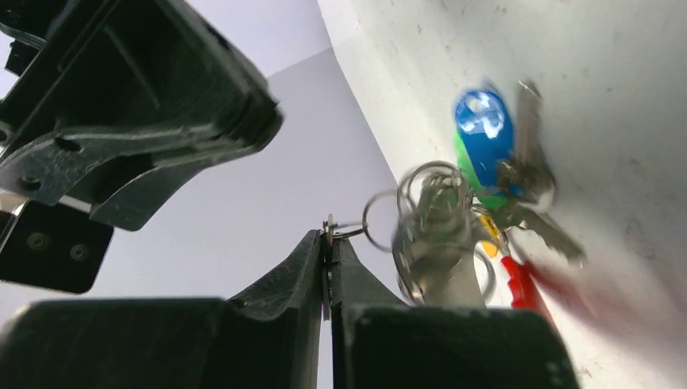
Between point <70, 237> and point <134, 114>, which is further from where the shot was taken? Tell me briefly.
Point <70, 237> is the farther one.
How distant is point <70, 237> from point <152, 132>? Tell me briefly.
11.6cm or so.
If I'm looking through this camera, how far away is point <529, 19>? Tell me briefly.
That's 10.5cm.
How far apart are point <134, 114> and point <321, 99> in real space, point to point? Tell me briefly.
About 75.7cm.
